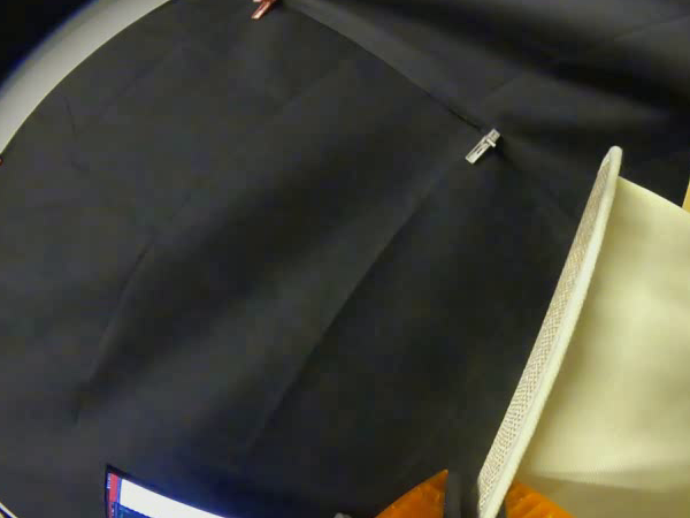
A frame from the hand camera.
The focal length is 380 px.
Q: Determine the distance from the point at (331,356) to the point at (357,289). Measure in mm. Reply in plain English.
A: The straight-line distance between the point at (331,356) and the point at (357,289) is 157 millimetres.
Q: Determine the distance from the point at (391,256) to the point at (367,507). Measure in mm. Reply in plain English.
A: The straight-line distance between the point at (391,256) and the point at (367,507) is 640 millimetres.
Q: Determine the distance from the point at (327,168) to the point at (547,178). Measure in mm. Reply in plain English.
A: The straight-line distance between the point at (327,168) and the point at (547,178) is 515 millimetres.
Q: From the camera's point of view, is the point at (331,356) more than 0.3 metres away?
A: yes
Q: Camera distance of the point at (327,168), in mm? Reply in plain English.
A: The point at (327,168) has a depth from the camera of 755 millimetres.
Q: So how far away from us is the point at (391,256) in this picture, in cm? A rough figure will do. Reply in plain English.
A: The point at (391,256) appears at a camera distance of 76 centimetres.
